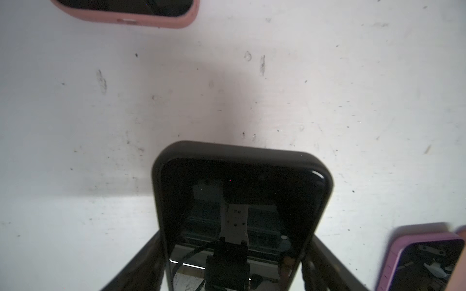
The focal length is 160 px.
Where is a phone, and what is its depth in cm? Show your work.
Position in the image: (162, 13)
Opposite edges: (68, 14), (196, 14)
Apparent size = 196 - 68 = 128 px
Real size ~ 6.6 cm
Depth = focal length * real size / apparent size = 160 * 6.6 / 128 = 8.2 cm
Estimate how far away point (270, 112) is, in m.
0.113
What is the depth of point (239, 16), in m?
0.097
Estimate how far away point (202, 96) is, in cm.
10.5
